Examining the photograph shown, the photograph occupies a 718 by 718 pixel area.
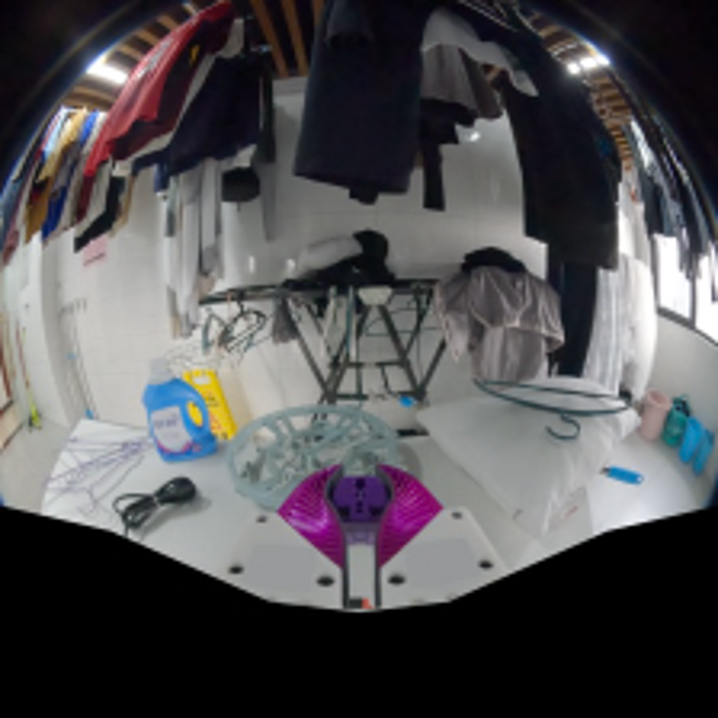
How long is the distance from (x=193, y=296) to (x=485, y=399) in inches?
38.61

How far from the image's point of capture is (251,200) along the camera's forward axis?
3.955 feet

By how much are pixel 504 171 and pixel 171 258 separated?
6.372 ft

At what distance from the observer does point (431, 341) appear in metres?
1.606

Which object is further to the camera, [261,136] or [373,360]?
[373,360]

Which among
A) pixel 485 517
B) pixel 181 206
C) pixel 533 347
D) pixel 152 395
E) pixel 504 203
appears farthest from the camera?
pixel 504 203

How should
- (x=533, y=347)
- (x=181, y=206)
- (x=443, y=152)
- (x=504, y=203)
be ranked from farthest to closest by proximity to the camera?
(x=504, y=203)
(x=443, y=152)
(x=533, y=347)
(x=181, y=206)

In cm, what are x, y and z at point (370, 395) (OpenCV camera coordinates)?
(4.7, 16.4, 121.0)

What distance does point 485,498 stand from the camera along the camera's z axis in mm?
413

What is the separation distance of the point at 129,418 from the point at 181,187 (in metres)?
1.965

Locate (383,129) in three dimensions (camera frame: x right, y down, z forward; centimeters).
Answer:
(2.5, -24.4, 22.4)

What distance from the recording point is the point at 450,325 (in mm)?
963

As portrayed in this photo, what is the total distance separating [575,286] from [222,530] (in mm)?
1500

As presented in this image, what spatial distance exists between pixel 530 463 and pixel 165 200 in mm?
1571

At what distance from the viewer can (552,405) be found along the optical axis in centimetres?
41.4

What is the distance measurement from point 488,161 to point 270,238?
1446 mm

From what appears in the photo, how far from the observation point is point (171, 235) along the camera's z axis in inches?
32.39

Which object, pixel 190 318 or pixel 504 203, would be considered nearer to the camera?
pixel 190 318

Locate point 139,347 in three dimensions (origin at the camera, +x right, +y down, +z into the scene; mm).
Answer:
(-1578, -72, 1544)

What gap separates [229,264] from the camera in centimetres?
143.1

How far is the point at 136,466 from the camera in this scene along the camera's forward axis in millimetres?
453

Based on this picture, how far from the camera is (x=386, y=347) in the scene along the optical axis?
1627mm

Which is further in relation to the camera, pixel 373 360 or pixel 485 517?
pixel 373 360
